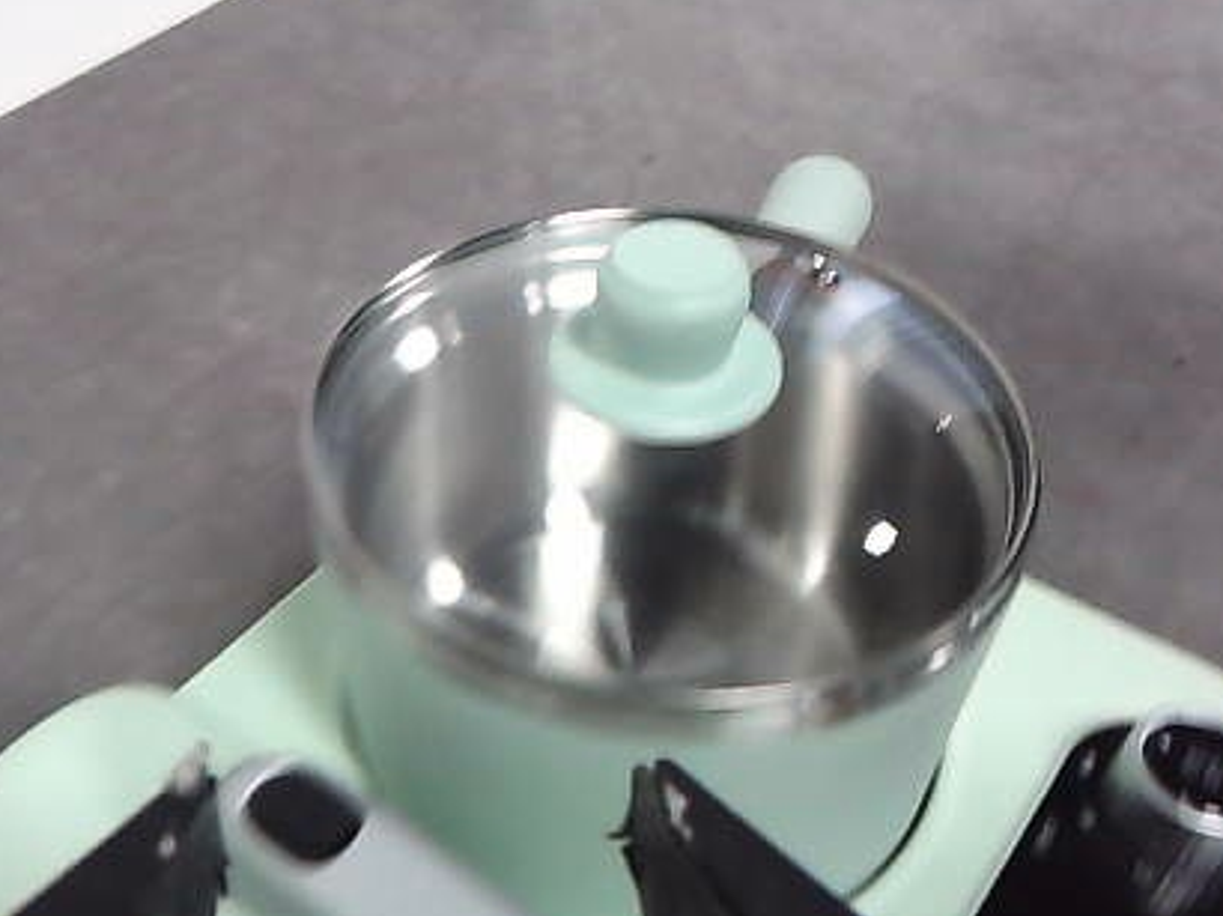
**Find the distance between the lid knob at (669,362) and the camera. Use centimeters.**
27.4 centimeters

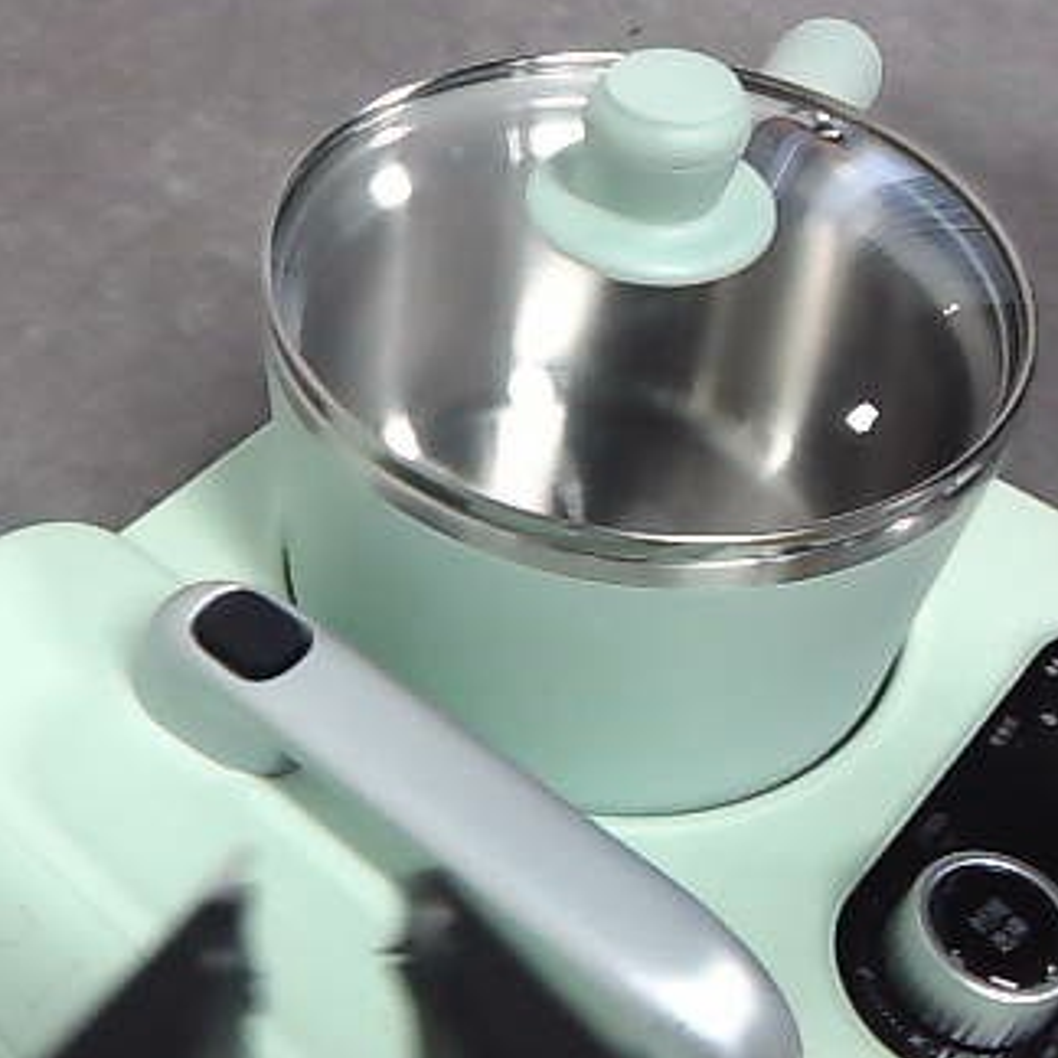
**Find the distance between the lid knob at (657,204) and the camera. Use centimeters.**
28.3 centimeters

